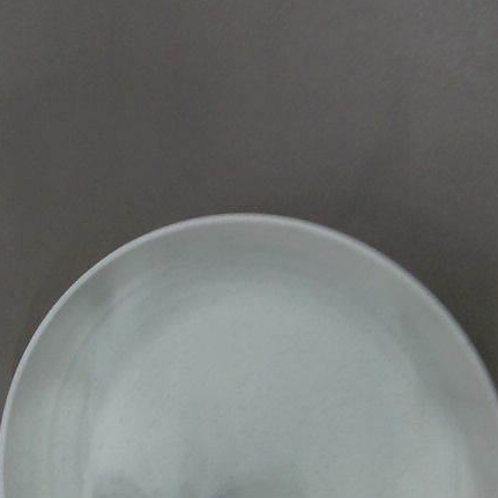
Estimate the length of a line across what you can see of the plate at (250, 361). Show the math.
Physical size ≈ 18.2 cm
Edges: (16, 371), (485, 371)
Size in the image = 485 - 16 = 469 px
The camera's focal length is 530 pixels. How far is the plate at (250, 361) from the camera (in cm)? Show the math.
Distance = focal length * physical size / size in the image = 530 * 18.2 / 469 = 20.6 cm
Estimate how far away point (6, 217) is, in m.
0.265
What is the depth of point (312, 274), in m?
0.219
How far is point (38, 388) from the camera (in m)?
0.230
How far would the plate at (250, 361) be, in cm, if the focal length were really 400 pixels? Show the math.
Distance = focal length * physical size / size in the image = 400 * 18.2 / 469 = 15.5 cm
